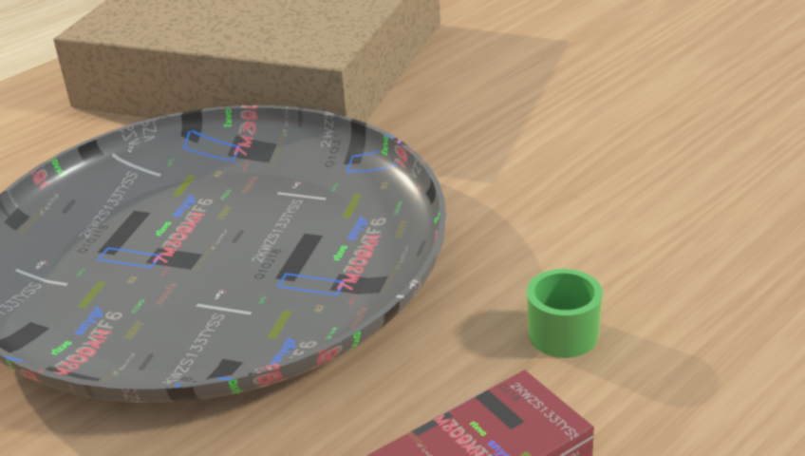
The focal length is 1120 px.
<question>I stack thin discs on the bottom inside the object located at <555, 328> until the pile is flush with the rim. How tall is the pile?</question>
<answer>1.8 centimeters</answer>
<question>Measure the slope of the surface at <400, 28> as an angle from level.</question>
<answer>90°</answer>
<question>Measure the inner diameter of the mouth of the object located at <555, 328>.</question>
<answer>2.4 centimeters</answer>
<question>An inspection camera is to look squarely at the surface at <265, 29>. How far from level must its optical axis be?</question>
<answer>90°</answer>
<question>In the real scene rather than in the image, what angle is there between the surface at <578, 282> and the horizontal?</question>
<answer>88°</answer>
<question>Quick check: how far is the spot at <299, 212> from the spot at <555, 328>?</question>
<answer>15.9 centimeters</answer>
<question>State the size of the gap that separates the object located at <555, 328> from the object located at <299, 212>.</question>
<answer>4.2 centimeters</answer>
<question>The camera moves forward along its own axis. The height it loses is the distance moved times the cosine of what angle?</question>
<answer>55°</answer>
